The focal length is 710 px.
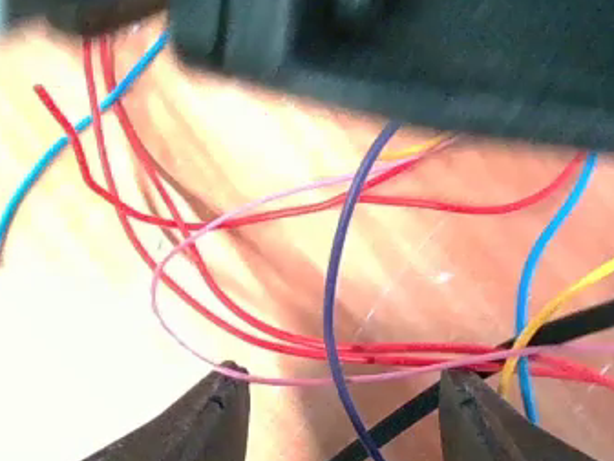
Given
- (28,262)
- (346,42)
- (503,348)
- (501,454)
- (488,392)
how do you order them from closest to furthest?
(346,42), (501,454), (488,392), (503,348), (28,262)

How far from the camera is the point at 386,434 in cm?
16.3

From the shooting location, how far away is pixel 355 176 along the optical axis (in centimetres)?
17.9

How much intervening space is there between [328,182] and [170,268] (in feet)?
0.146

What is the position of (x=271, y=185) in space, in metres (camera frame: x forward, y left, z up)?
(0.181, 0.009, 0.011)

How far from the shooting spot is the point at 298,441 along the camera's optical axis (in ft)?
0.542

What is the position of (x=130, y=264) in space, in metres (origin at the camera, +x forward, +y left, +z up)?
(0.181, 0.044, -0.009)

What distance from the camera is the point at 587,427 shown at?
0.518 ft

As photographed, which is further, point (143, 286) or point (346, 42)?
point (143, 286)

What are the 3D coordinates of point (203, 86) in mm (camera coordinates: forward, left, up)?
(190, 26, 37)

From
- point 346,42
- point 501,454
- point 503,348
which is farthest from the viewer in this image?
point 503,348

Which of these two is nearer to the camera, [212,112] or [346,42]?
[346,42]

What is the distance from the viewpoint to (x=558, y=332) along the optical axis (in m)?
0.158

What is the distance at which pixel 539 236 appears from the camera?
6.67 inches

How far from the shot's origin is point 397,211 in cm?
17.5

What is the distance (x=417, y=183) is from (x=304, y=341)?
4.8cm

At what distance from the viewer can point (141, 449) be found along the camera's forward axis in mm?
95

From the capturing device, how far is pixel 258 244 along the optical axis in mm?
178

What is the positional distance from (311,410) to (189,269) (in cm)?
4.6

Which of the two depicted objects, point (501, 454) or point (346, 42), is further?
point (501, 454)

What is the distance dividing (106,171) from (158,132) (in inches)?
0.65

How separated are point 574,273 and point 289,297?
69mm

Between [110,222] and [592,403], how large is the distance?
4.96 inches
